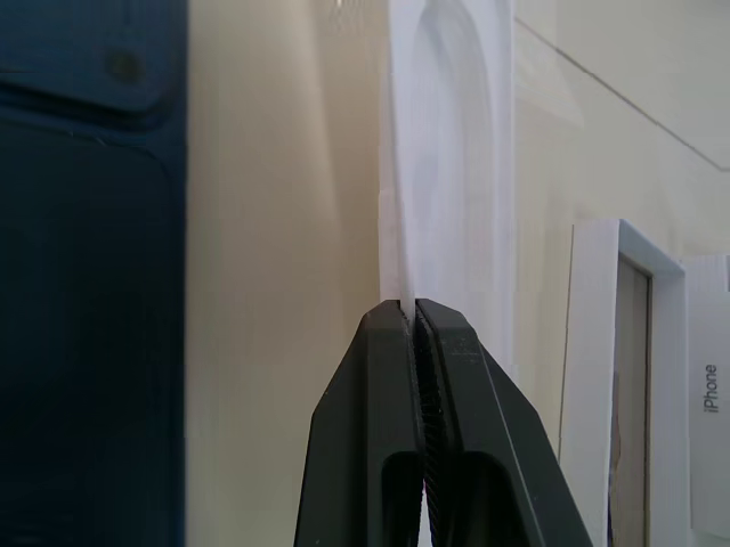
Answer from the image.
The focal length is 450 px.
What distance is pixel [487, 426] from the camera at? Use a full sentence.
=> The estimated depth of pixel [487, 426] from the camera is 6.1 centimeters.
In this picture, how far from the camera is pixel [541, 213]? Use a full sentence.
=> From the lens, pixel [541, 213] is about 22.2 centimeters away.
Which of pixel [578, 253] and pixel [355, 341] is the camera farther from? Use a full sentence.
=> As for pixel [578, 253] and pixel [355, 341], the farther away is pixel [578, 253].
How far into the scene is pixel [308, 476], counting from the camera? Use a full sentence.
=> Pixel [308, 476] appears at a camera distance of 5.8 centimeters.
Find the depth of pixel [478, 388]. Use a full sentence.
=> In camera coordinates, pixel [478, 388] has a depth of 6.6 centimeters.
